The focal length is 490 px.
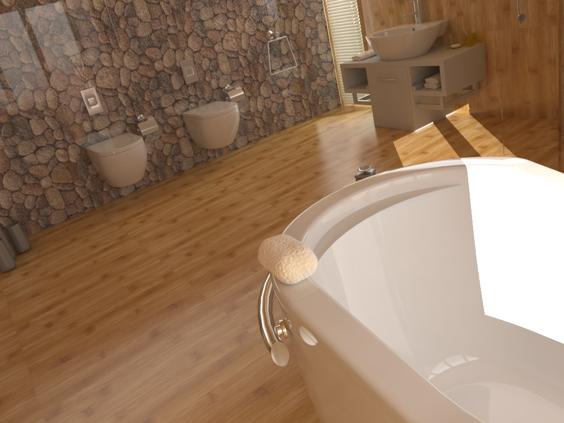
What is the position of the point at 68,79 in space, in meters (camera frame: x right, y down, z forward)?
(-1.66, -1.02, 3.78)

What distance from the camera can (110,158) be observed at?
11.9 feet

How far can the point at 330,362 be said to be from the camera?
38.3 inches

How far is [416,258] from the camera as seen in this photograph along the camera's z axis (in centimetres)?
157

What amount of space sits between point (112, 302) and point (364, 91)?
111 inches

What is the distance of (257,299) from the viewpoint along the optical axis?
7.63 ft

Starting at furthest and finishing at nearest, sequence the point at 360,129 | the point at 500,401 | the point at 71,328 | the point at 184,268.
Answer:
the point at 360,129, the point at 184,268, the point at 71,328, the point at 500,401

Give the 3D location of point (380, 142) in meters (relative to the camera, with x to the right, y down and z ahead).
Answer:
(0.80, -0.56, 3.98)

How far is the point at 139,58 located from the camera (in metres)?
4.05

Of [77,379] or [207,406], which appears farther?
[77,379]

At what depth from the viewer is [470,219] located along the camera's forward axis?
4.93 ft

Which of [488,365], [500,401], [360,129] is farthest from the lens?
[360,129]

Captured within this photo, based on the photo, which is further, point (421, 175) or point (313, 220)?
point (421, 175)

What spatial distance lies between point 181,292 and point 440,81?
253cm

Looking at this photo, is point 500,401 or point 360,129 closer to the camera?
point 500,401

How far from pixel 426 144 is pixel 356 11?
178 centimetres

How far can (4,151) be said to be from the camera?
12.0ft

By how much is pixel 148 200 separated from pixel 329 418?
3158mm

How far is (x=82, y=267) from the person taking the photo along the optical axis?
10.2ft

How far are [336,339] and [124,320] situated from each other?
1.76 meters

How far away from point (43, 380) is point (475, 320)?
5.90 ft

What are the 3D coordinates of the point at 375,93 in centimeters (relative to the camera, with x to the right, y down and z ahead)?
(81, -102, 422)

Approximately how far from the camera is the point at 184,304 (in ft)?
7.98
